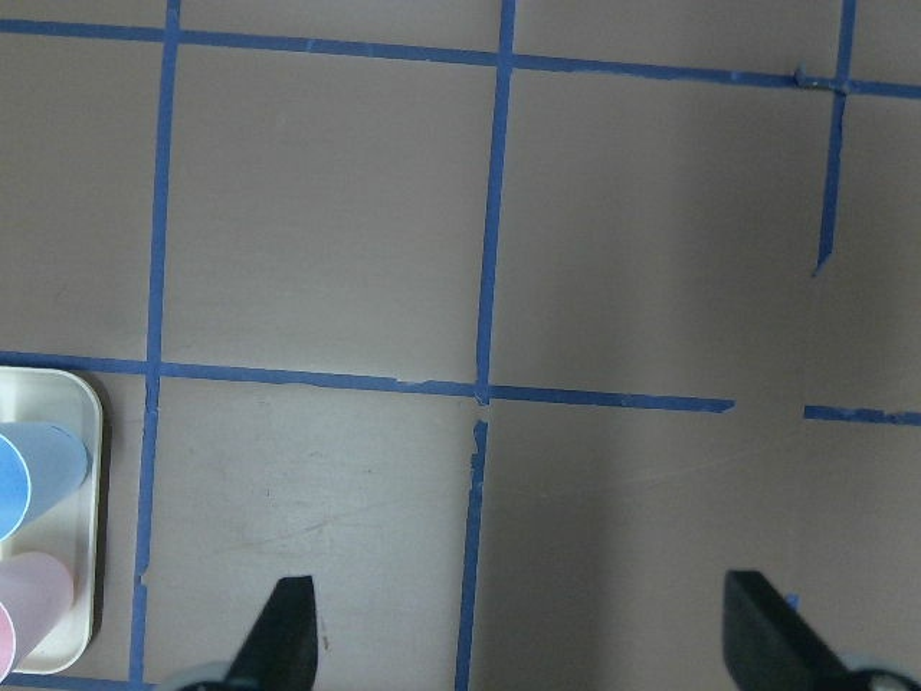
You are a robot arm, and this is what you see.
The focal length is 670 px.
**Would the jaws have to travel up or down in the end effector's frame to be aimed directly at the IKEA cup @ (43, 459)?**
Down.

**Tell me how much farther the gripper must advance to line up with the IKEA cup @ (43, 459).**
26 cm.

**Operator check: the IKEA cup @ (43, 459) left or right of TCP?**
Left.

